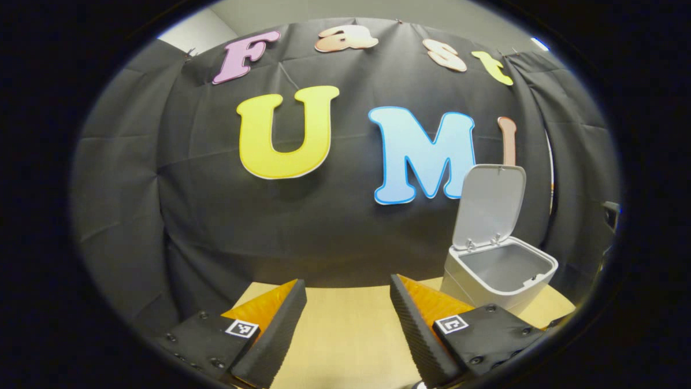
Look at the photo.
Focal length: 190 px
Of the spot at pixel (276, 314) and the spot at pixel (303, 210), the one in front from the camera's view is the spot at pixel (276, 314).
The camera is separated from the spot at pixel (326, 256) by 57.7 centimetres.
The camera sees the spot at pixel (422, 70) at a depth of 47.5 centimetres.
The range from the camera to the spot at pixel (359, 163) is 53.2 centimetres.
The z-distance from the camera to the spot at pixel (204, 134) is 48.7 centimetres.
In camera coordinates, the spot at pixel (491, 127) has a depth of 50.2 centimetres.
